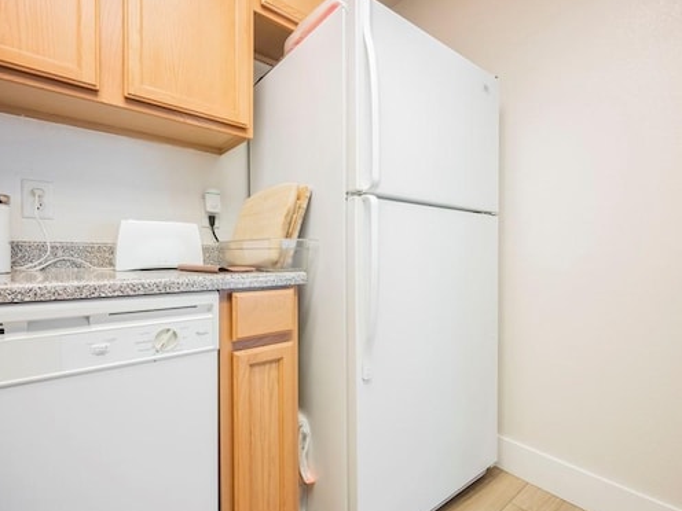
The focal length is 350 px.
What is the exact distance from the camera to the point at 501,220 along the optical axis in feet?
5.02

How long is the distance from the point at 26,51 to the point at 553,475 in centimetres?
221

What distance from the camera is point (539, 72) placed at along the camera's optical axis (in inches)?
55.5

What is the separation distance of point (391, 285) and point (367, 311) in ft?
0.40

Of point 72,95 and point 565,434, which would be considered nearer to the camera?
point 72,95

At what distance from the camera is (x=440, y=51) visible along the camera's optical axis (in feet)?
3.92

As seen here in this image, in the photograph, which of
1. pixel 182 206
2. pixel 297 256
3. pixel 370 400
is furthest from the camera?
pixel 182 206

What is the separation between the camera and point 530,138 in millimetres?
1437

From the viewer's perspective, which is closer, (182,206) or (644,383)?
(644,383)

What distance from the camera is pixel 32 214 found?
1.23m

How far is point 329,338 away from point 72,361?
2.05ft

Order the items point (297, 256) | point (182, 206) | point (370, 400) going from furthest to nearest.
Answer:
point (182, 206)
point (297, 256)
point (370, 400)

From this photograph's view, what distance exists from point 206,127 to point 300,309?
733mm

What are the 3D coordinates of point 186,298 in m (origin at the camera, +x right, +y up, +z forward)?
(-0.37, -0.11, 0.86)

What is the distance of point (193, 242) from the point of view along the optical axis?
4.51 feet

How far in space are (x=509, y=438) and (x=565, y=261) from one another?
821 mm

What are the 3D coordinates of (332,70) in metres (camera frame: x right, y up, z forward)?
(-0.02, 0.56, 1.08)

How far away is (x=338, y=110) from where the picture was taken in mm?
1051

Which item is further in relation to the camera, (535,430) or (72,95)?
(535,430)

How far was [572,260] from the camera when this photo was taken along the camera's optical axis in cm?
129

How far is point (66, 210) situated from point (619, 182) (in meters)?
1.95

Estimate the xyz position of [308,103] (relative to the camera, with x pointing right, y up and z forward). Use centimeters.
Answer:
(-10, 51, 119)

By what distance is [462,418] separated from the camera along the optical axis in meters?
1.27
